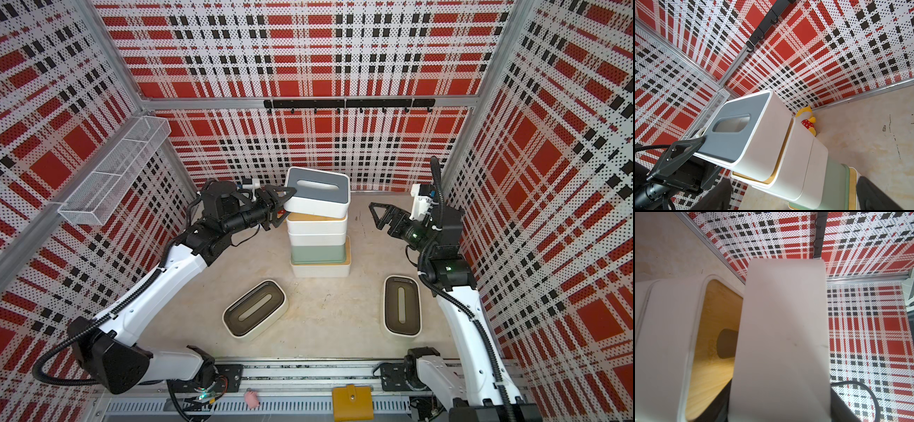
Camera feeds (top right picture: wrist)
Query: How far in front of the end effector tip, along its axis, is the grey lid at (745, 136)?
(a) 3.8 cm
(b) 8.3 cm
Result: (b)
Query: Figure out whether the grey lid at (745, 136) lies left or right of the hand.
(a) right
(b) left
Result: (b)
